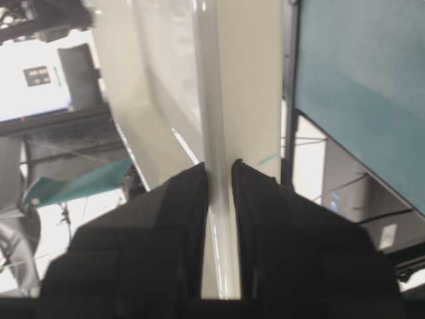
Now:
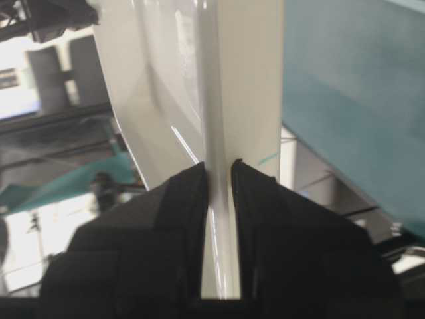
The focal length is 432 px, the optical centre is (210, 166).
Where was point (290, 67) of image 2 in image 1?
[325, 66]
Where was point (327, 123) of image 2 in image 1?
[361, 123]
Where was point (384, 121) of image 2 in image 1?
[421, 121]
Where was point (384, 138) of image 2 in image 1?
[421, 139]
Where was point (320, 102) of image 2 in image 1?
[355, 102]
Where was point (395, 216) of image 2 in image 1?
out of view
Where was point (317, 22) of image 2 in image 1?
[354, 22]
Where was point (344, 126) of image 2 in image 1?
[380, 126]
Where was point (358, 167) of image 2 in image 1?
[392, 167]
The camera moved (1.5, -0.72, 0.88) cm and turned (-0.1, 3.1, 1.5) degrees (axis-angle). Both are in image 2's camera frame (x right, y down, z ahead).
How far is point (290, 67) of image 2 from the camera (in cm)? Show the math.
Match in image 1: (325, 66)
Lens distortion: small
Without the rotation = (325, 66) rotated by (0.1, -3.1, -1.5) degrees = (298, 64)
Disparity in x = 298 − 290 = 8 px, too small to triangulate
Estimated depth ≈ 80.1 cm
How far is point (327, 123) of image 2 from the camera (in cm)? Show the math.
Match in image 1: (361, 123)
Lens distortion: small
Without the rotation = (361, 123) rotated by (0.1, -3.1, -1.5) degrees = (334, 119)
Disparity in x = 334 − 327 = 7 px, too small to triangulate
Estimated depth ≈ 73.7 cm
